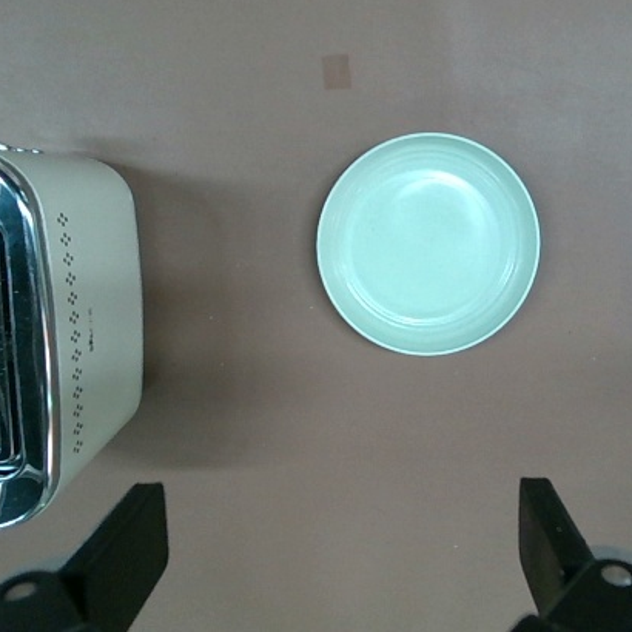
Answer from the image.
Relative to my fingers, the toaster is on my left.
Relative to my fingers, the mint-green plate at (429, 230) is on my right.
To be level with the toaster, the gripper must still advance 0.20 m.
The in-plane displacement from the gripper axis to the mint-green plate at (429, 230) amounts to 0.05 m right and 0.06 m up.
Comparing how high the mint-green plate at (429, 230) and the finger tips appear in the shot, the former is higher.
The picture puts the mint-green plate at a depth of 0.55 m.
